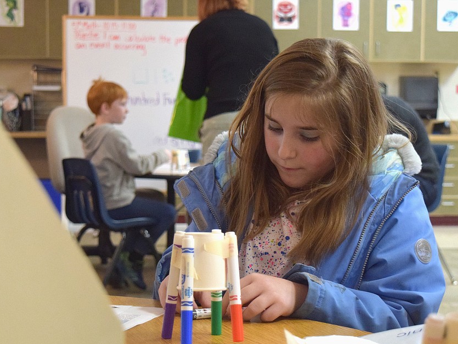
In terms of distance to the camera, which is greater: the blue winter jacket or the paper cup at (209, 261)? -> The blue winter jacket
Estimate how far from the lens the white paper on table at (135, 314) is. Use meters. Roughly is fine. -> 1.4 m
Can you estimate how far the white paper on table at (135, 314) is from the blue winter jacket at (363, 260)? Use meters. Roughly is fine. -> 0.4 m
